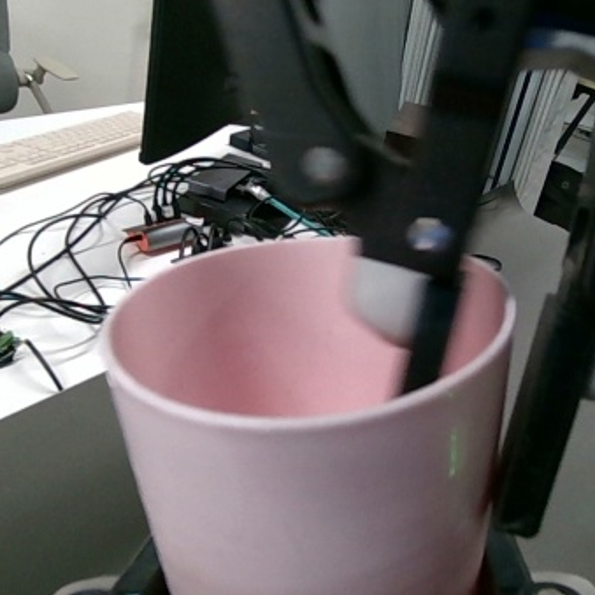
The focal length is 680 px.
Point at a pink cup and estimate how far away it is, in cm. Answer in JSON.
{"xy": [315, 501], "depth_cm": 8.9}
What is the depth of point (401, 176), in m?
0.101
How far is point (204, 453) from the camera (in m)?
0.087
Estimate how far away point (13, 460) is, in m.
0.598
